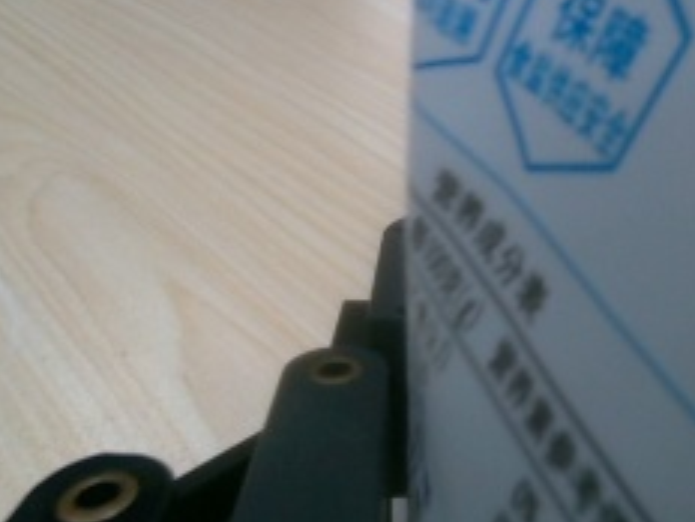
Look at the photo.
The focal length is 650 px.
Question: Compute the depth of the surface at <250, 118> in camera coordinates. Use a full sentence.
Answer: The surface at <250, 118> has a depth from the camera of 28.5 centimeters.

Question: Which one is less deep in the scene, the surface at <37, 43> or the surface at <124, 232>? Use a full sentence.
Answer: Between the surface at <124, 232> and the surface at <37, 43>, the nearer to the camera turns out to be the surface at <124, 232>.

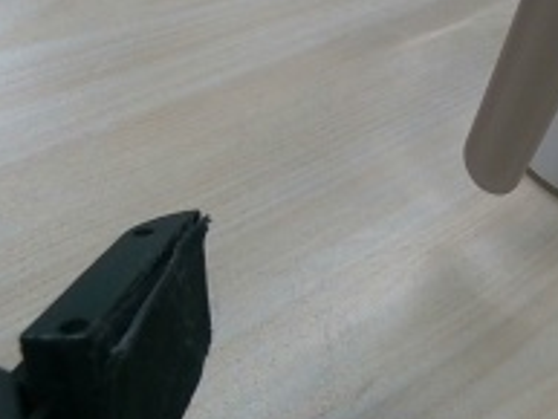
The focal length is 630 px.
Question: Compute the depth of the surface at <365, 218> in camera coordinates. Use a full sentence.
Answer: The surface at <365, 218> has a depth from the camera of 17.9 centimeters.

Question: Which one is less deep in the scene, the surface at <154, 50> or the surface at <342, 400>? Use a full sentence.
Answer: Between the surface at <342, 400> and the surface at <154, 50>, the nearer to the camera turns out to be the surface at <342, 400>.

